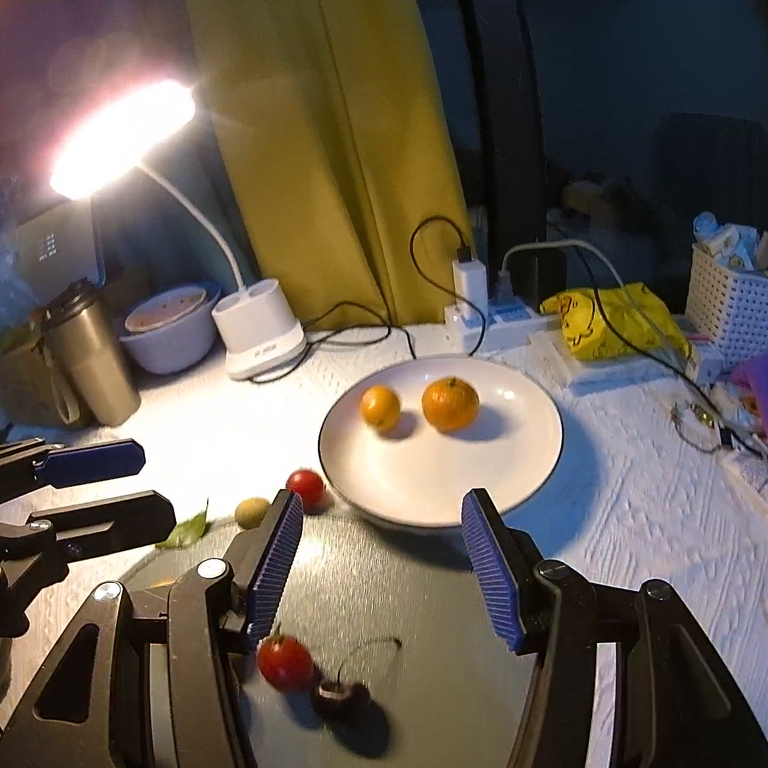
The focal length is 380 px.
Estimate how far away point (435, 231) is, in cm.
37.0
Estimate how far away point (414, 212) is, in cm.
36.2
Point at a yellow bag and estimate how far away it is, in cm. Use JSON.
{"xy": [616, 318], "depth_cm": 28.1}
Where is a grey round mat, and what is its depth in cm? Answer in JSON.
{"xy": [404, 584], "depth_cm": 19.9}
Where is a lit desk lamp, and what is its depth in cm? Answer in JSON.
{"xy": [259, 340], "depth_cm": 43.6}
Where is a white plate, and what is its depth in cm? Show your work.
Location: (508, 469)
Edge pixels: (319, 454), (562, 429)
Apparent span = sqrt((562 - 319)**2 + (454 - 429)**2) = 244 px
Actual span ~ 17.4 cm
Depth = focal length * actual span / apparent span = 380 * 17.4 / 244 = 27.1 cm
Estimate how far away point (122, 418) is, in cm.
37.2
